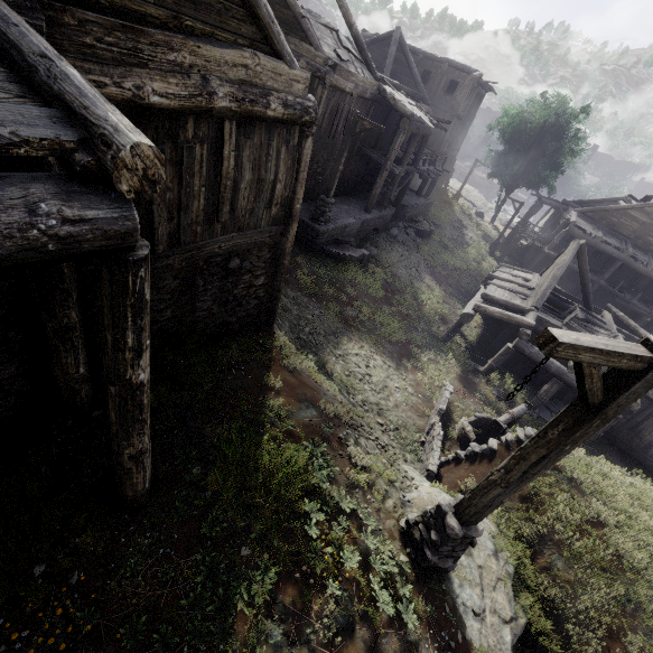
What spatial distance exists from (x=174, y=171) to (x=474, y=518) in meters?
6.67

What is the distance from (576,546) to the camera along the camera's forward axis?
22.7 ft

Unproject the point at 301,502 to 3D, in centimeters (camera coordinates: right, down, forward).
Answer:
(-39, 275, 560)

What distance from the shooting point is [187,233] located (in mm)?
6017

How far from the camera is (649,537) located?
728 cm

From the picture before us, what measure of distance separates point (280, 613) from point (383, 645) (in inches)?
58.2

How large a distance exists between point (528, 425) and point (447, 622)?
11.4 metres

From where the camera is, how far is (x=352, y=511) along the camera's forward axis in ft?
20.3

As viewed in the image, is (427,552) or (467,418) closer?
(427,552)

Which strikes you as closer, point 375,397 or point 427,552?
point 427,552

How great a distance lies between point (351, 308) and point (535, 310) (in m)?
9.02

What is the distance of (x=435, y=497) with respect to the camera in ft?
23.6

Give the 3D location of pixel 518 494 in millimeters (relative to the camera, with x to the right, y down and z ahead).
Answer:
(4418, 3875, 8317)

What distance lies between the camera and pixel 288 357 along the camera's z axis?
8877 millimetres

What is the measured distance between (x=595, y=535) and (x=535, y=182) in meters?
38.5

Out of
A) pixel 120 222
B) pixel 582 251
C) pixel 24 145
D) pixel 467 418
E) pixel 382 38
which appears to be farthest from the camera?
pixel 382 38

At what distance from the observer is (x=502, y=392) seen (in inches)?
618

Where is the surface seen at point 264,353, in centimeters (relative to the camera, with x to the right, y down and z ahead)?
(-147, 64, 853)

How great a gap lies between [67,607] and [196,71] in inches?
266

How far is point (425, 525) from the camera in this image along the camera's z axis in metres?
5.83

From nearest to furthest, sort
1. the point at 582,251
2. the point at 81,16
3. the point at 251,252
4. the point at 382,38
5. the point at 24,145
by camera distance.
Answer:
1. the point at 24,145
2. the point at 81,16
3. the point at 251,252
4. the point at 582,251
5. the point at 382,38

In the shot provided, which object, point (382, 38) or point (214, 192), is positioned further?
point (382, 38)

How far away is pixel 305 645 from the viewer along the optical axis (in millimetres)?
4596
